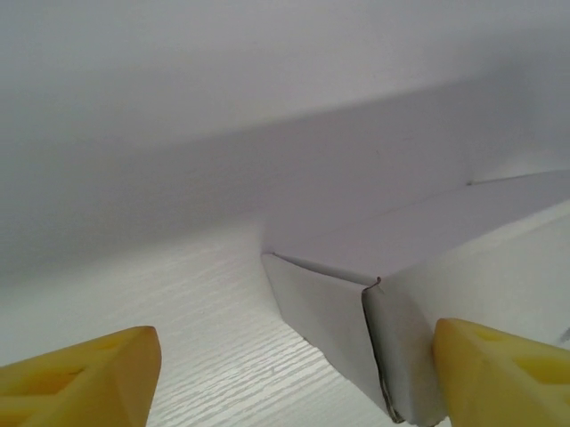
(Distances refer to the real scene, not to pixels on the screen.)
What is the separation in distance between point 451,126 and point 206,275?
0.180 meters

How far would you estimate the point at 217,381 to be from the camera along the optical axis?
174 millimetres

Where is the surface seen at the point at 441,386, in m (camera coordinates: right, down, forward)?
(0.042, 0.045, 0.091)

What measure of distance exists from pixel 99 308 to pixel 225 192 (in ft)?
0.257

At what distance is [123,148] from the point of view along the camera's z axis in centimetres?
16.0

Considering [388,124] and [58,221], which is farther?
[388,124]

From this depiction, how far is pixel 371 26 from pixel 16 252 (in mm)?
218

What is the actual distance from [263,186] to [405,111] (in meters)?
0.104

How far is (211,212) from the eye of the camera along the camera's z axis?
17.4 centimetres

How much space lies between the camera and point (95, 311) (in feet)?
0.510

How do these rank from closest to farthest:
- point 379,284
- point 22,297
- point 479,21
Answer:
point 379,284, point 22,297, point 479,21

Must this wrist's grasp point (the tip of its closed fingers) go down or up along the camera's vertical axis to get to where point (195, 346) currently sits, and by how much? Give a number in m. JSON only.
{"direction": "down", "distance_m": 0.031}

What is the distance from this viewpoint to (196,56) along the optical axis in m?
0.172

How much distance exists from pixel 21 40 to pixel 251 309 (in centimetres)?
15.9

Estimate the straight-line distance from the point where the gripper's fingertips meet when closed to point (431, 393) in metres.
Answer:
0.041

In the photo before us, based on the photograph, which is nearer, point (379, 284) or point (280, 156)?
point (379, 284)

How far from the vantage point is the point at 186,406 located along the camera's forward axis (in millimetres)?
168

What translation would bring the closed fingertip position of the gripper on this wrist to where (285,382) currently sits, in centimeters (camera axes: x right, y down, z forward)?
(0.0, 5.6, 9.3)

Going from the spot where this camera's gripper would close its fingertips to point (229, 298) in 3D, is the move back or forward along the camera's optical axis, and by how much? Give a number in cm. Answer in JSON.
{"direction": "forward", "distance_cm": 8.3}

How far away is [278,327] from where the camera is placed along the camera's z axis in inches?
7.29

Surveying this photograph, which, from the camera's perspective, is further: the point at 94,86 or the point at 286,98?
the point at 286,98

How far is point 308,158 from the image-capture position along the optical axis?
0.630 ft

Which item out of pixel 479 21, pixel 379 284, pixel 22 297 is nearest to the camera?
pixel 379 284

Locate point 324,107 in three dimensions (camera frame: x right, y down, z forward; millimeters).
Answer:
(24, -60, 196)

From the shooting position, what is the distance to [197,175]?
172 mm

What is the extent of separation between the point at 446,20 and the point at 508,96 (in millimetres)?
71

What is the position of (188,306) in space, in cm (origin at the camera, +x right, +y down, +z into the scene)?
(-4.6, 4.5, 16.9)
